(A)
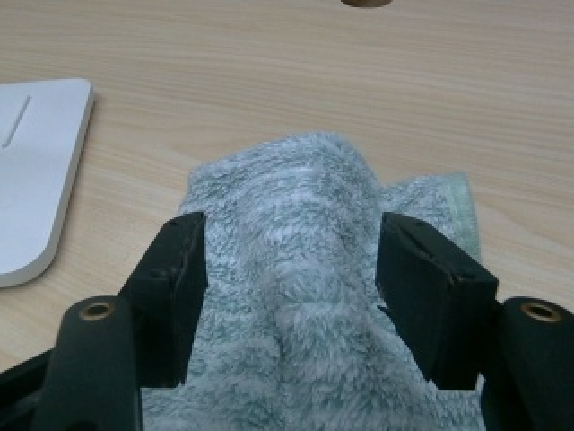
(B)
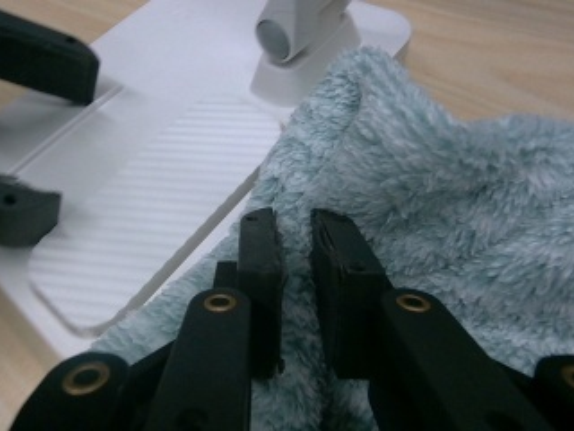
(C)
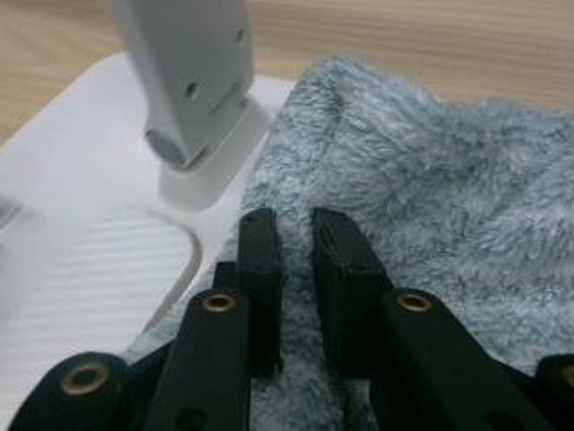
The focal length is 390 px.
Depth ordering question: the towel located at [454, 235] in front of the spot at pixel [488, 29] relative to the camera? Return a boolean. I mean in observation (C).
True
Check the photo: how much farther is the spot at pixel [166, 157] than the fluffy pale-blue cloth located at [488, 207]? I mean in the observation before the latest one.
About 1.4 in.
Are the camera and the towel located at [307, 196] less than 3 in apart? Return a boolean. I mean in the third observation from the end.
False
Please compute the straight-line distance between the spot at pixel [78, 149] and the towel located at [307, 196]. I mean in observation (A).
About 5.8 in.
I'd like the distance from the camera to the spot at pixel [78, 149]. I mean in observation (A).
About 8.4 in.
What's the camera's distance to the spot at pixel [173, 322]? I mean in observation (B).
About 3.1 in.
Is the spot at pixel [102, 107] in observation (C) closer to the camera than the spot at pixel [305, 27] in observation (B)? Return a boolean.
False
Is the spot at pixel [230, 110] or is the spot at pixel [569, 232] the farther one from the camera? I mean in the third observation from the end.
The spot at pixel [230, 110].
